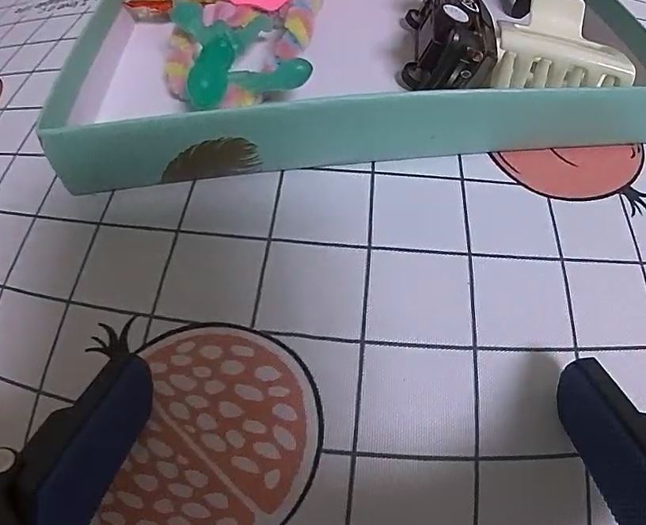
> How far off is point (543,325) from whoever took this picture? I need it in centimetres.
Roughly 12.2 centimetres
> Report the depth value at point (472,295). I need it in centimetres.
Roughly 12.9 centimetres
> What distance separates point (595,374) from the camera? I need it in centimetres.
Roughly 9.3 centimetres
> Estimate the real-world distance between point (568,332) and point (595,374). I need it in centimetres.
Roughly 3.0 centimetres
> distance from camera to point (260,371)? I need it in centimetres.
Roughly 12.0 centimetres
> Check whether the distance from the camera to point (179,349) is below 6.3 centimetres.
No
